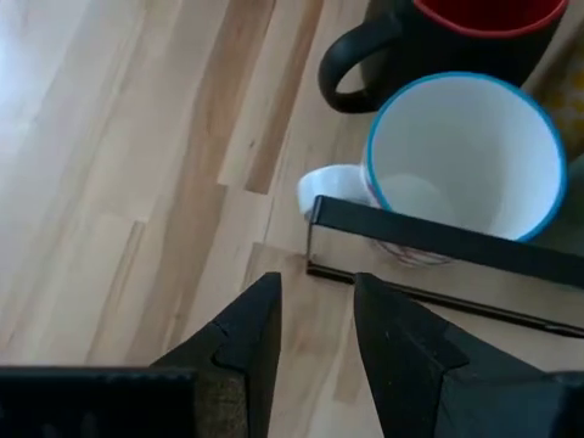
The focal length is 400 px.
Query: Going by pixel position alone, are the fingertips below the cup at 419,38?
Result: yes
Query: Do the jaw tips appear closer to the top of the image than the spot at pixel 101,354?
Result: yes
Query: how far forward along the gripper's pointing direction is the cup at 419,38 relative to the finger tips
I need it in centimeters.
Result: about 12.4 centimeters
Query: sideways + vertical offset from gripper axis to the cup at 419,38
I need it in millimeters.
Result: 57 millimeters right, 75 millimeters up
